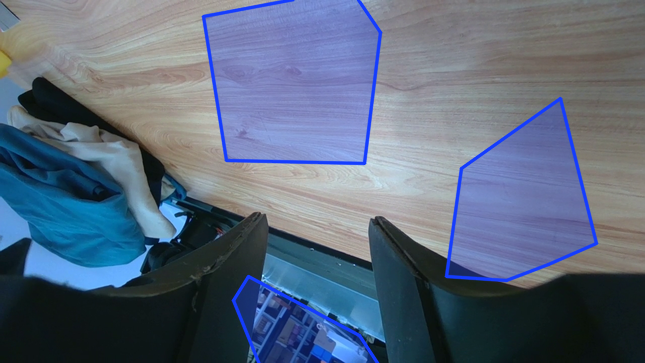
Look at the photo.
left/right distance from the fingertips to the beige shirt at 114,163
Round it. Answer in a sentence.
Seen from the wrist camera, the beige shirt at 114,163 is offset from the fingertips by 11 in to the left.
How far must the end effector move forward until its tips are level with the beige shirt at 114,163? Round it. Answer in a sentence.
The beige shirt at 114,163 lies ahead of the gripper tips, along the gripper axis, by 9 in.
